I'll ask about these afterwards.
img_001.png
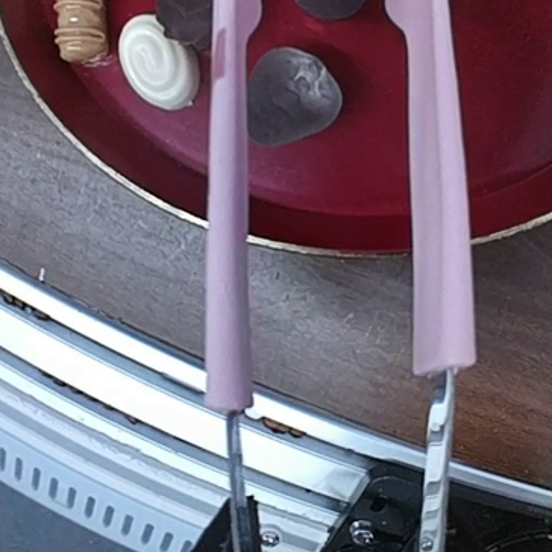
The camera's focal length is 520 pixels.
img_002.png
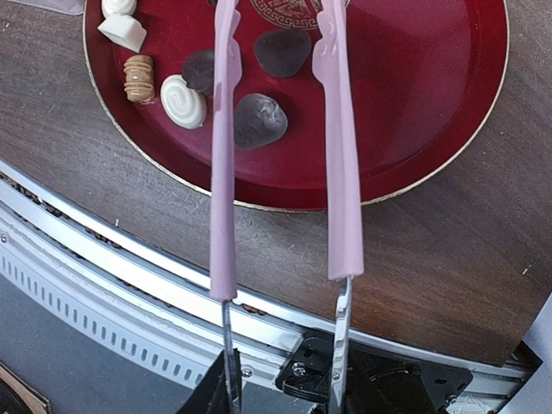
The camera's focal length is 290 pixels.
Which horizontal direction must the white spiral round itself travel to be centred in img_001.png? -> right
